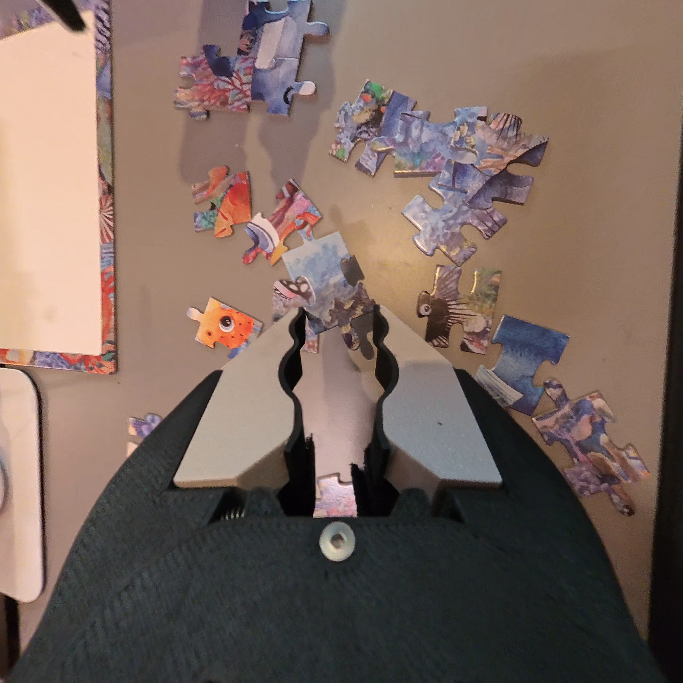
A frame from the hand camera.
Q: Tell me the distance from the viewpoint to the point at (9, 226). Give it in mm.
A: 262 mm.
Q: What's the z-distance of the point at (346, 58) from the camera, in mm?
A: 177 mm.
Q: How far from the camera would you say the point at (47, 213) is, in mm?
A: 249 mm.
